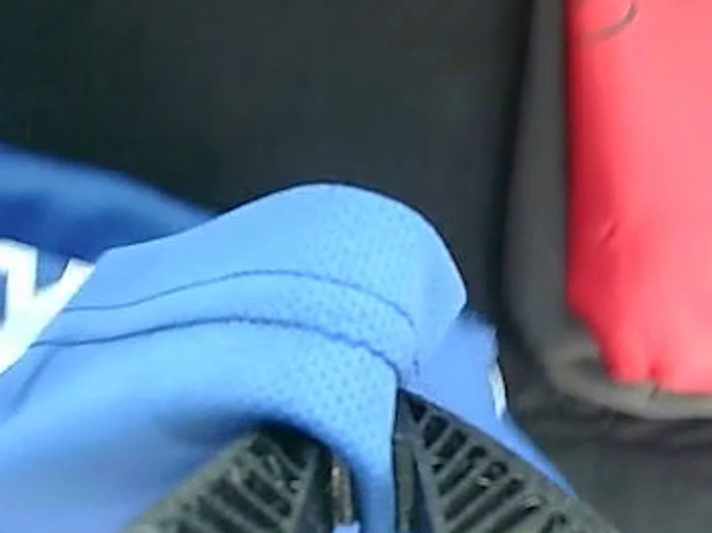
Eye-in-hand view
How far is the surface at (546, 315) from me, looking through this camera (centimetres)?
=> 24.2
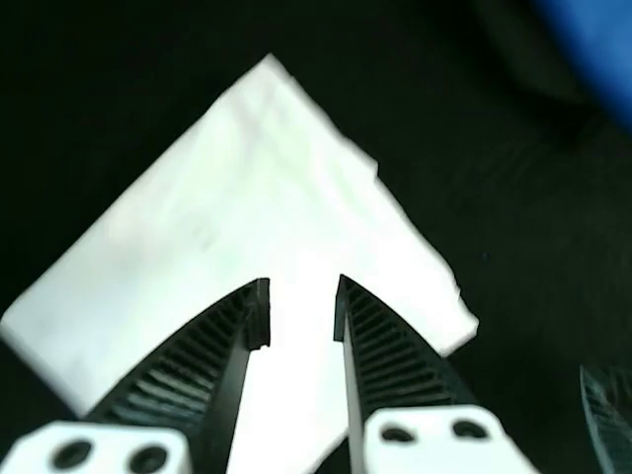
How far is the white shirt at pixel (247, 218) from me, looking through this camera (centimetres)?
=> 24.7
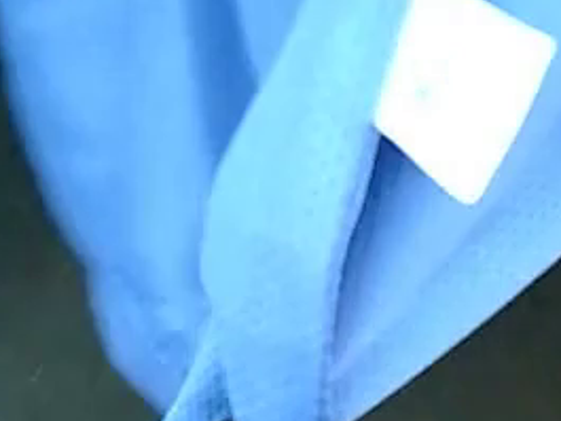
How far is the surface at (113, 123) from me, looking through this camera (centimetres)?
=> 18.2
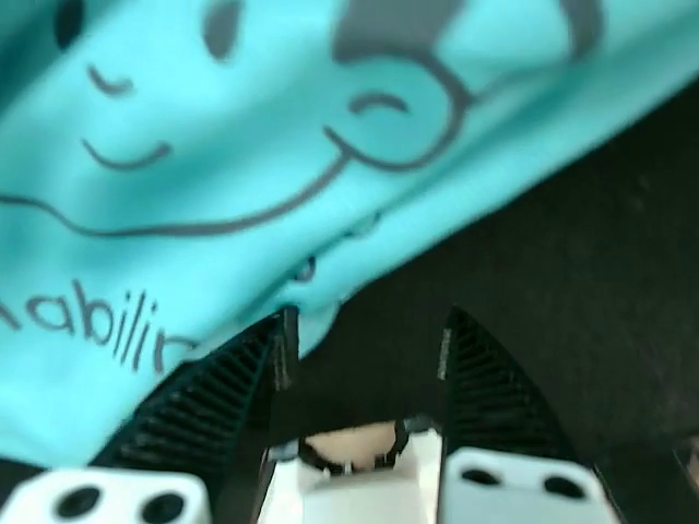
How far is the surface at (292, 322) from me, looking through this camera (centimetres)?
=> 13.1
